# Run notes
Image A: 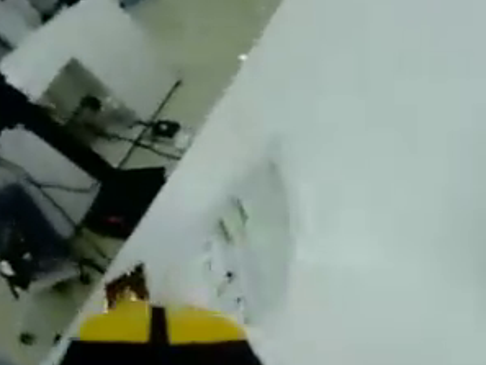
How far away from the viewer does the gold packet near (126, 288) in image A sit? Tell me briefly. It's roughly 32.9 cm from the lens.
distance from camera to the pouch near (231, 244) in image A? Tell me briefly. I'd say 29.7 cm.
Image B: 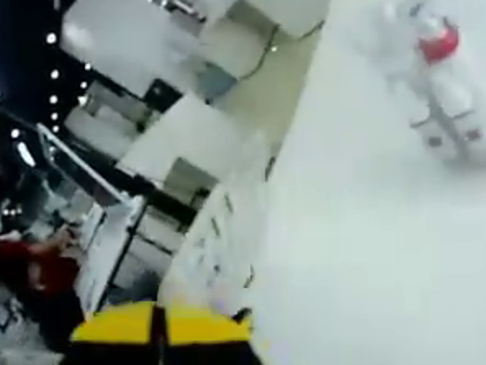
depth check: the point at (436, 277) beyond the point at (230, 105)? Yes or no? No
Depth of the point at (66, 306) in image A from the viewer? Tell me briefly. Around 141.1 cm.
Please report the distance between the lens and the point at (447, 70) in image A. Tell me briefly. The point at (447, 70) in image A sits about 26.8 cm away.
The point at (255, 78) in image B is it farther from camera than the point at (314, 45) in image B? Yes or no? Yes
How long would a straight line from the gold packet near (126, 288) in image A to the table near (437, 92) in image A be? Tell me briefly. About 35.4 cm.
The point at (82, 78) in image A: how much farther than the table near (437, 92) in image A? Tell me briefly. The point at (82, 78) in image A sits 135.8 cm further back.
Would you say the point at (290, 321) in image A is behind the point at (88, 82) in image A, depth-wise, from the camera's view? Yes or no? No
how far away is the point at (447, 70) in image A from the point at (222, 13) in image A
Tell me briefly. They're about 228.3 cm apart.
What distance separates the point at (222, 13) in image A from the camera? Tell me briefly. Roughly 224.3 cm.
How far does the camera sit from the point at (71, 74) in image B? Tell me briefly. Roughly 447.5 cm.
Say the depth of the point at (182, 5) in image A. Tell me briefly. The depth is 272.9 cm.
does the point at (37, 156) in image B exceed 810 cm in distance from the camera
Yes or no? No
